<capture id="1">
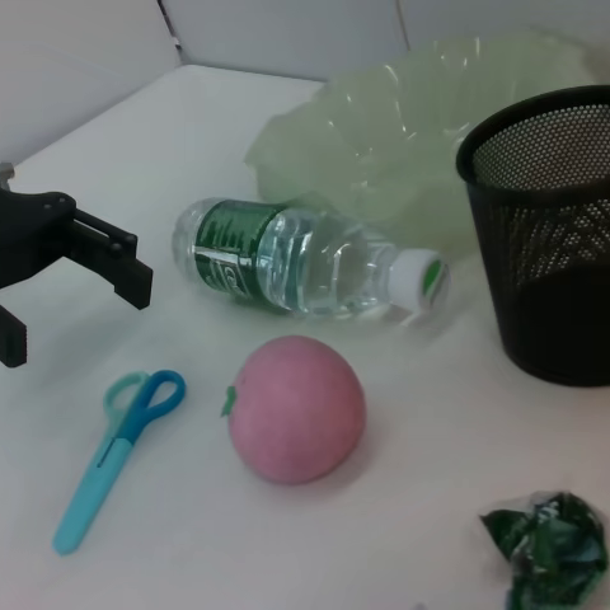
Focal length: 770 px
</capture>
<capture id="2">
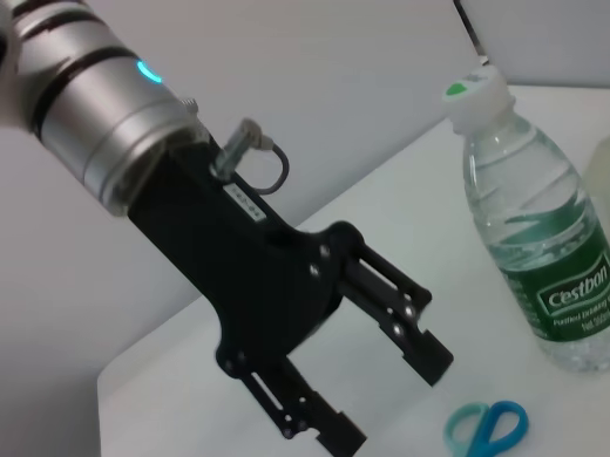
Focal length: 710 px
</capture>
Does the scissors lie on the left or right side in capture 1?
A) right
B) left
B

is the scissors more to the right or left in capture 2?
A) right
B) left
A

